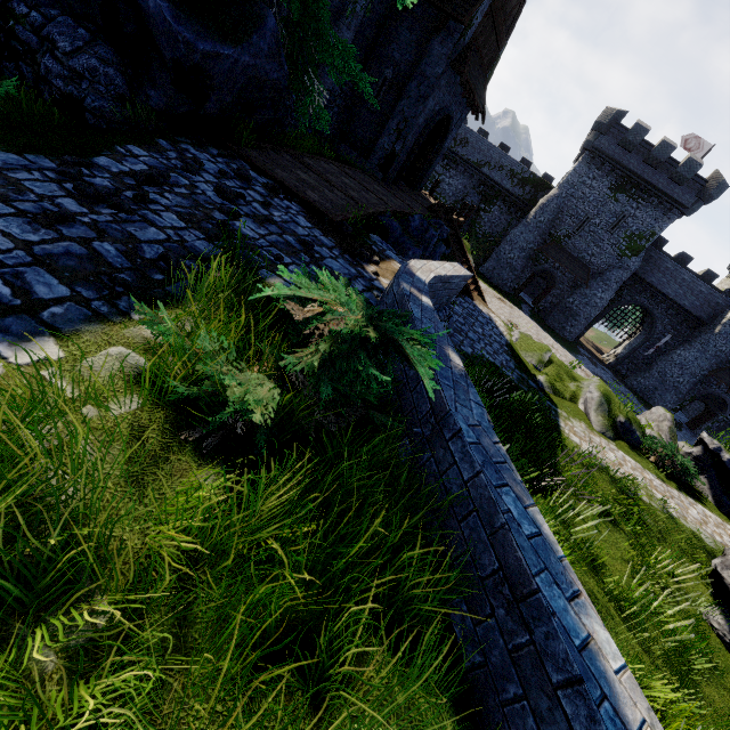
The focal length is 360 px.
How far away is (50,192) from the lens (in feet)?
11.8

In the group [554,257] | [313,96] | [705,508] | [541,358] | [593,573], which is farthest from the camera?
[554,257]

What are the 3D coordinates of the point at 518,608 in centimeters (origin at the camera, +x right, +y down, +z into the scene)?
(88, 139, 208)

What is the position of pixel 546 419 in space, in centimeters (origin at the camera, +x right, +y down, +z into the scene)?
(567, 169, 1138)

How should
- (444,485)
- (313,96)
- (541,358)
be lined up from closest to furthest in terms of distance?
1. (444,485)
2. (313,96)
3. (541,358)

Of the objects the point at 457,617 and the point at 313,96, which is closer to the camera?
the point at 457,617

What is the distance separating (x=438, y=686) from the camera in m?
2.02

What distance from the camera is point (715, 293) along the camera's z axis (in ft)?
114

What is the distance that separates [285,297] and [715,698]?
949cm

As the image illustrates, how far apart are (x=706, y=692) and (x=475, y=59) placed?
67.3 ft

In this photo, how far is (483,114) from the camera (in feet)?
62.3

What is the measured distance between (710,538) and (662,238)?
40.0 m

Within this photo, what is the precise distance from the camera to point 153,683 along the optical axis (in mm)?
1434

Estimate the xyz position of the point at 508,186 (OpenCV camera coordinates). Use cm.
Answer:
(1515, -1889, 3862)

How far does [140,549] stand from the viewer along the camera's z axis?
1.73m

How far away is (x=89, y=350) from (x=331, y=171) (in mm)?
10709

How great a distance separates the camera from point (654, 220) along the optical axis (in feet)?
108

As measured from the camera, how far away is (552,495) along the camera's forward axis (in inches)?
297

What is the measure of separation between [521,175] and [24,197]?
43.5 m

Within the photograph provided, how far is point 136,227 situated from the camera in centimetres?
368

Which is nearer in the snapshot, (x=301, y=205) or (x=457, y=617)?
(x=457, y=617)

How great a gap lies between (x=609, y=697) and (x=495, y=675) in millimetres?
581

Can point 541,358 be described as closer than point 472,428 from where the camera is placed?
No
